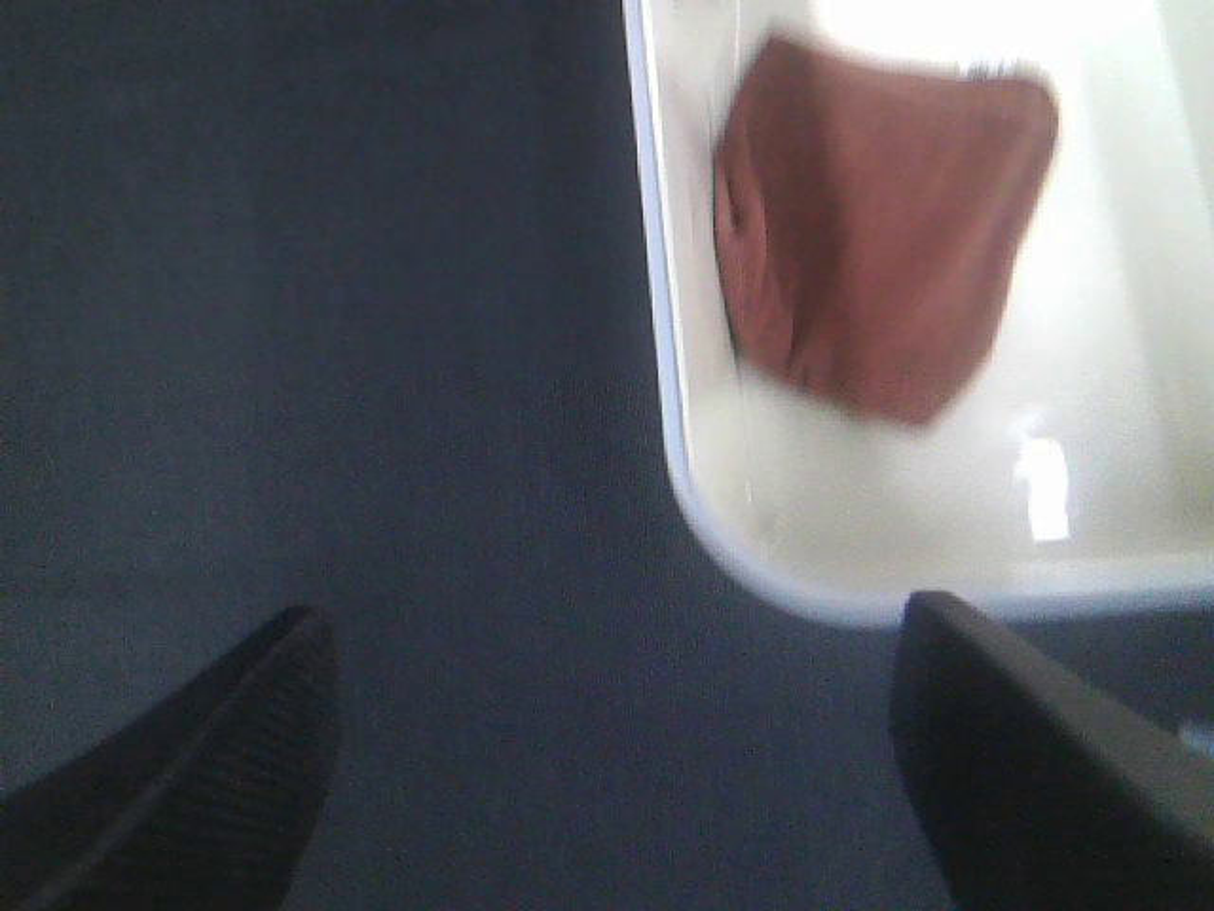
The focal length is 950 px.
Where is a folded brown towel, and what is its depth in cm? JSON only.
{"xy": [879, 251], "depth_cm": 44.3}
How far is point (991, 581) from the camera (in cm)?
41.6
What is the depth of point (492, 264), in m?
0.48
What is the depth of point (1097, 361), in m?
0.43
